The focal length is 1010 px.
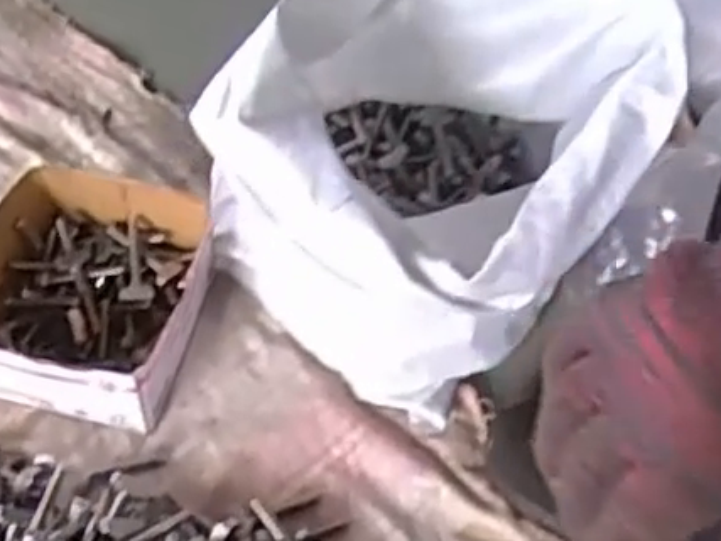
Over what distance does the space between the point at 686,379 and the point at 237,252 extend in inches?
17.35

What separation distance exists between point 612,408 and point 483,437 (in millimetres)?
378

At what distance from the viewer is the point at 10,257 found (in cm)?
69.8

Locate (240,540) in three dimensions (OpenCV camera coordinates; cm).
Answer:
(-7.6, 17.2, 64.4)

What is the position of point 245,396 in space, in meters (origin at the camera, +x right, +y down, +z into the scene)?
(-0.080, 0.087, 0.702)

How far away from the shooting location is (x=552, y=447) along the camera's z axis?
0.350 metres

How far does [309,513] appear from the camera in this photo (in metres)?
0.655

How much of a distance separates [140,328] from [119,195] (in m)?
0.096

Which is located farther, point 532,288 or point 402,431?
point 402,431

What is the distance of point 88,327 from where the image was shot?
687 millimetres

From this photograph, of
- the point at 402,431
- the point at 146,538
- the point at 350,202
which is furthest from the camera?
the point at 402,431

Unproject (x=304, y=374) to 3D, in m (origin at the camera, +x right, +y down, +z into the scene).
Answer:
(-0.039, 0.073, 0.708)

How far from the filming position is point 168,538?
617mm

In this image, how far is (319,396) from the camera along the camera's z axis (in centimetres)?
69.9

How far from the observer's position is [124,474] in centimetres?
65.9

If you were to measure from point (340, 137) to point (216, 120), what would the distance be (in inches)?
9.28

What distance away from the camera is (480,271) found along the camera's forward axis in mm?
512

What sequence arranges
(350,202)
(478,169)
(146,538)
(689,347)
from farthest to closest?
(478,169)
(146,538)
(350,202)
(689,347)

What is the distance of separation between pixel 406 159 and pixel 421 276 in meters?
0.255

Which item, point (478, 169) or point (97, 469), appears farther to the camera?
point (478, 169)

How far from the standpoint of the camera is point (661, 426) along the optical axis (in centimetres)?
30.6

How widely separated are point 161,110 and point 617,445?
61.0 cm

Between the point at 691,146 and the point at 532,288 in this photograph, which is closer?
the point at 532,288
